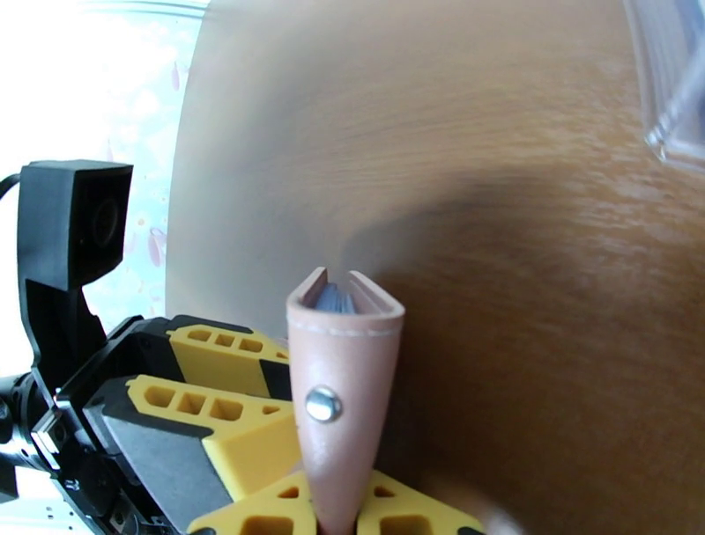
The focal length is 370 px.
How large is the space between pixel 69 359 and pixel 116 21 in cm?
68.0

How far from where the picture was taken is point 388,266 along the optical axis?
0.411 feet

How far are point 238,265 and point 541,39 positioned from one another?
22.1 centimetres

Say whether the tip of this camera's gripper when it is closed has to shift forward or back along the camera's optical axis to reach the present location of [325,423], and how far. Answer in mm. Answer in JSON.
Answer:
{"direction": "back", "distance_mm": 30}

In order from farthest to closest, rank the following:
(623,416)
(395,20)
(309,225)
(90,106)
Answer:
1. (90,106)
2. (309,225)
3. (395,20)
4. (623,416)

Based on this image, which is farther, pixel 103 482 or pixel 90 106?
pixel 90 106

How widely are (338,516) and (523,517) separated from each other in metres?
0.058

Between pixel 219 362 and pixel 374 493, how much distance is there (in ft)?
0.270

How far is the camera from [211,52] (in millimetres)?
357

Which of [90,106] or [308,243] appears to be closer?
[308,243]

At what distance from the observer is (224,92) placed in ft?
0.948

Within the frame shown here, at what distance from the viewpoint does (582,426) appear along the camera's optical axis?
0.069 metres

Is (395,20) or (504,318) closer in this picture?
(504,318)

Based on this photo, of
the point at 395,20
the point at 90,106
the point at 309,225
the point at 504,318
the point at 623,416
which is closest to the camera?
the point at 623,416

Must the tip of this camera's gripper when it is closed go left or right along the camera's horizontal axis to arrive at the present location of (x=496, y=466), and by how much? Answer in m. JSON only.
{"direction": "right", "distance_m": 0.040}

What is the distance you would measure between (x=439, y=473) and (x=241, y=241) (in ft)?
0.625

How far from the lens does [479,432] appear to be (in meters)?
0.095

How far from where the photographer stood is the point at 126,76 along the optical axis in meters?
0.476

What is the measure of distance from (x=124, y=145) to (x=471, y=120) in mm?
625

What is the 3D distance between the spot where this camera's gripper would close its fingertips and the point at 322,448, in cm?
3.7

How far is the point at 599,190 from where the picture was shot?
0.065 meters

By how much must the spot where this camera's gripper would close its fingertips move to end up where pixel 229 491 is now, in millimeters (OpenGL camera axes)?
(-37, -10, -4)

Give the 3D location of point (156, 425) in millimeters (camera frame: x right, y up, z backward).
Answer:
(-53, -38, -89)

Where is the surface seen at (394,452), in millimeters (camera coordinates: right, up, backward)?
(18, -58, -125)

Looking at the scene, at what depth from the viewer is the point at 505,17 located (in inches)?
2.98

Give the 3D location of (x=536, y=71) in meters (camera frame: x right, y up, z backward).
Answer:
(0.050, 0.057, -0.073)

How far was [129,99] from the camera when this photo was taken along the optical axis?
19.41 inches
